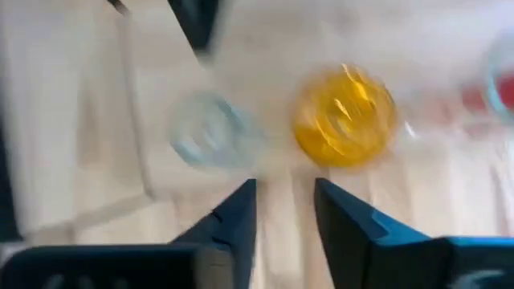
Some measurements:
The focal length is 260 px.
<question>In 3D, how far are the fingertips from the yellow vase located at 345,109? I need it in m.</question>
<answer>0.081 m.</answer>
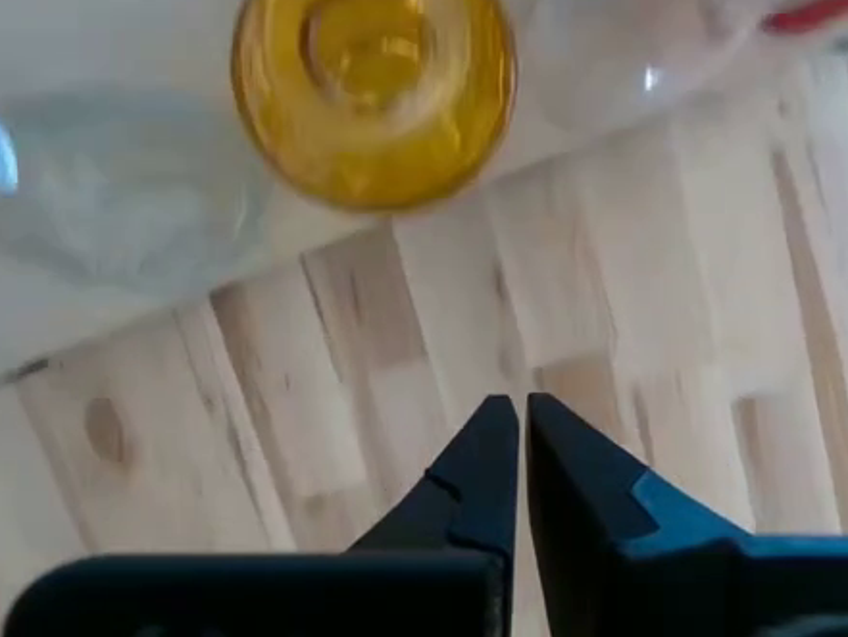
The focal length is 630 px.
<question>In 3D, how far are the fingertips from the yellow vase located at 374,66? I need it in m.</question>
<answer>0.084 m.</answer>
